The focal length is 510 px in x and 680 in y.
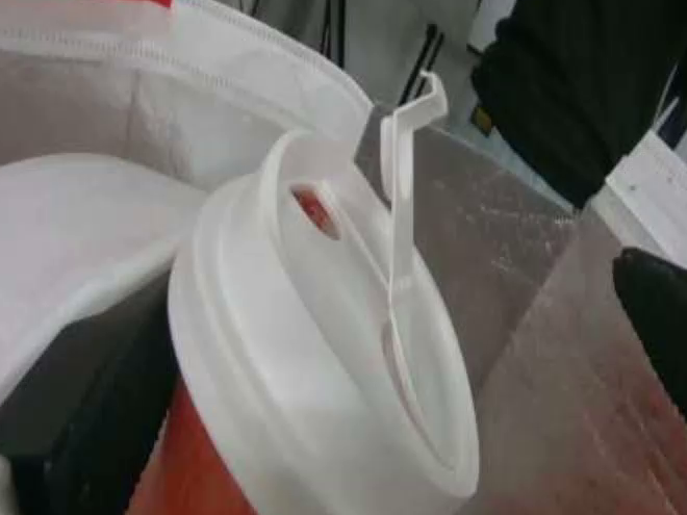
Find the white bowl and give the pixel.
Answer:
(3, 257)

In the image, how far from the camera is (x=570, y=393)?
0.20m

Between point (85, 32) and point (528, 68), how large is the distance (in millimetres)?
807

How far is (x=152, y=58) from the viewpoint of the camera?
0.621 ft

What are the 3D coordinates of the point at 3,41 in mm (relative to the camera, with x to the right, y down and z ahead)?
(-112, -54, 169)

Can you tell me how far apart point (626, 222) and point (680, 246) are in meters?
0.02

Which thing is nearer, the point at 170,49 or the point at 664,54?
the point at 170,49

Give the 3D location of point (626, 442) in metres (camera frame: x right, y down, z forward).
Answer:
(0.104, 0.051, 0.184)

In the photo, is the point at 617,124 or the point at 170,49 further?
the point at 617,124

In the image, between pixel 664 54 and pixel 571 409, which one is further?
pixel 664 54

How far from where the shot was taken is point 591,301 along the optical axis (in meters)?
0.19

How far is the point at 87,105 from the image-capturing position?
190mm

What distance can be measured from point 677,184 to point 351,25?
2.69 metres

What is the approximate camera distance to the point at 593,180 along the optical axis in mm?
865

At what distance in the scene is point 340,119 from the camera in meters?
0.20

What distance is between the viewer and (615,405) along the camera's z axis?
0.18m

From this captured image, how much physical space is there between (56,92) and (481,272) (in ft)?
0.56

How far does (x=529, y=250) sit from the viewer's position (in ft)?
0.67
